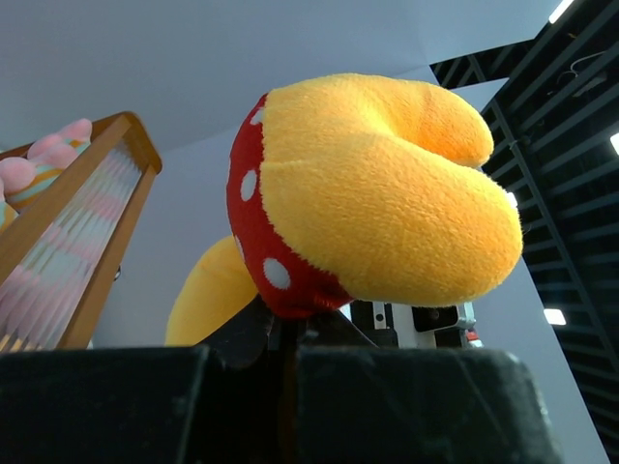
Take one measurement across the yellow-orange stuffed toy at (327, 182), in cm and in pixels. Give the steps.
Physical size ≈ 5.9 cm
Opposite edges: (312, 79), (346, 302)
Size in pixels = √((346 - 312)² + (302 - 79)²) = 226 px
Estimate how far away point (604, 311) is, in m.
2.58
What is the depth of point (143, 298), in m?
0.86
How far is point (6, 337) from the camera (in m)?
0.24
